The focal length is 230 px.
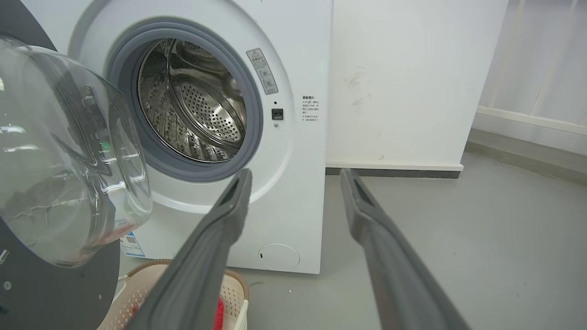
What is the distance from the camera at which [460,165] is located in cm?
105.1

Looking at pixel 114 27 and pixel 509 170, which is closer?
pixel 114 27

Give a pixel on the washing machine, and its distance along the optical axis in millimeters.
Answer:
(298, 193), 509 millimeters

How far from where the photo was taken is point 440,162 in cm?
105.7

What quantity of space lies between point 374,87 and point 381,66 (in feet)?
0.28

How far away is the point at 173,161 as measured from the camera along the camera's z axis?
0.57 meters

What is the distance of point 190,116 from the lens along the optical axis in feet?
2.86

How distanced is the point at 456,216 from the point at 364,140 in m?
0.47

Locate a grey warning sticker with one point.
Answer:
[263,71]

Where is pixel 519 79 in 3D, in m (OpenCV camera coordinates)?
(1.253, -0.457, 1.184)

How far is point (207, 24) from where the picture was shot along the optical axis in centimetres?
38.9

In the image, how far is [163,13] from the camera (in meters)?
0.39

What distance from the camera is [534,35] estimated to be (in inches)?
42.24

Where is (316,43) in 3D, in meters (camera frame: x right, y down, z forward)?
(0.041, -0.194, 0.369)

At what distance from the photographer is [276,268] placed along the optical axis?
647 mm

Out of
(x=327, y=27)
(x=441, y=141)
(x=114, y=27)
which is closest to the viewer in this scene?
(x=327, y=27)

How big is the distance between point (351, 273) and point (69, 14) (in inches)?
34.88

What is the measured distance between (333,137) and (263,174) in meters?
0.63
